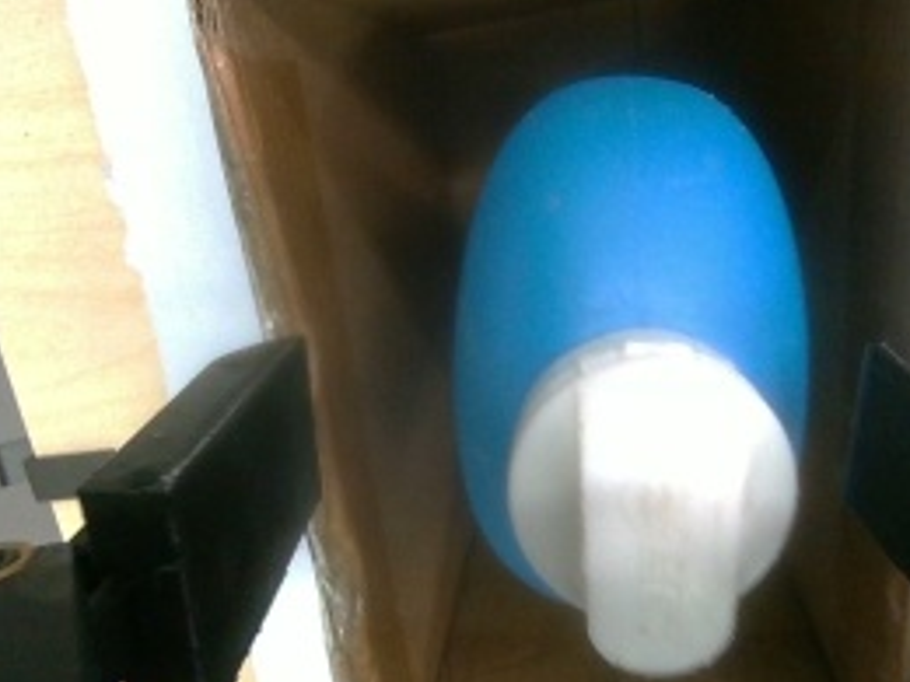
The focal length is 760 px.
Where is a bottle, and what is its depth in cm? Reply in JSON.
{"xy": [635, 302], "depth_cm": 8.2}
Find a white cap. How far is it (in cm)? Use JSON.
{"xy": [652, 456], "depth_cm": 7.5}
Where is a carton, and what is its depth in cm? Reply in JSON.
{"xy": [453, 47], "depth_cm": 25.1}
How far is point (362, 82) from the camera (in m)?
0.162
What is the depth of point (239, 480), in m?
0.078
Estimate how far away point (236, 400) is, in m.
0.080
